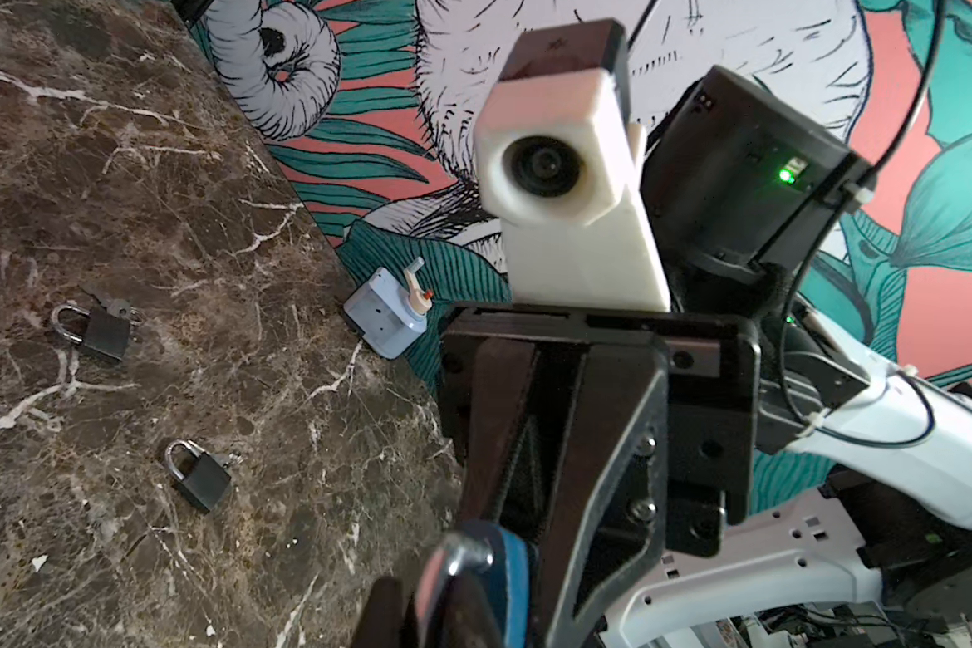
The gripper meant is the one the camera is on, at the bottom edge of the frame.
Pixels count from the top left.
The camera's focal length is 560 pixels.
Input: For the fingers to point straight at the green light at (790, 176), how much horizontal and vertical travel is needed?
Output: right by 13.7 centimeters / up by 3.0 centimeters
